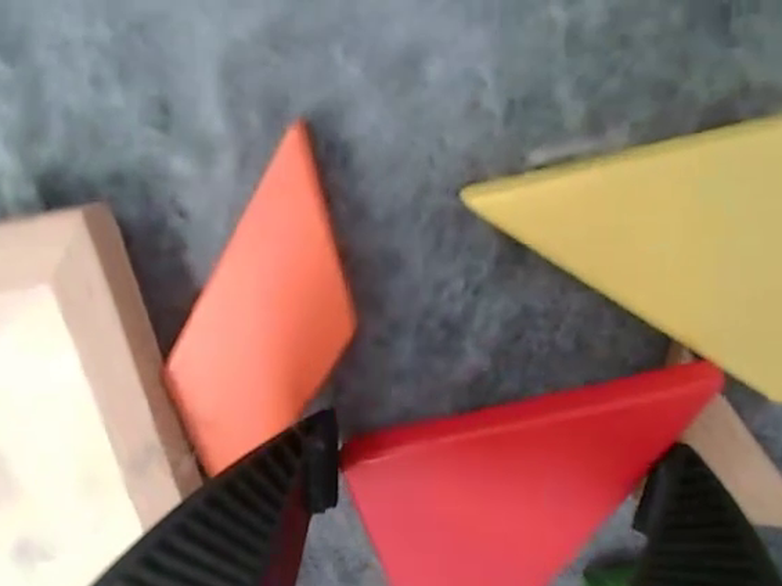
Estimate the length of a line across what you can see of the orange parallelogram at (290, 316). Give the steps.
True size ~ 2.5 cm
Opposite edges: (211, 275), (347, 346)
Size in pixels = sqrt((347 - 211)**2 + (346 - 275)**2) = 153 px
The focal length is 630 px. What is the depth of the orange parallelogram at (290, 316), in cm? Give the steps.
Depth = focal length * true size / size in pixels = 630 * 2.5 / 153 = 10.3 cm
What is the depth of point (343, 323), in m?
0.105
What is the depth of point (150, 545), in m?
0.088
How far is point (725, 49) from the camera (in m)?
0.093
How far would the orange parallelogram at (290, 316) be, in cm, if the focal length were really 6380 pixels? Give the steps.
Depth = focal length * true size / size in pixels = 6380 * 2.5 / 153 = 104.2 cm
